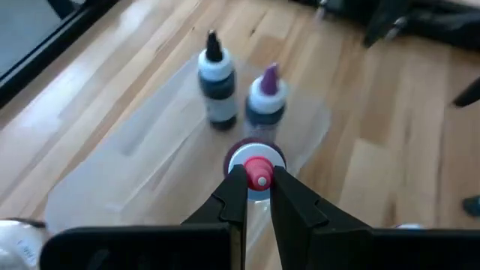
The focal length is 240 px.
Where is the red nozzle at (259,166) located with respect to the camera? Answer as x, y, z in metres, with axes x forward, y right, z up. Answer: (0.105, 0.007, -0.012)
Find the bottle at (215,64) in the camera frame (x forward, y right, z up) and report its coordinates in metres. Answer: (0.205, -0.022, 0.062)
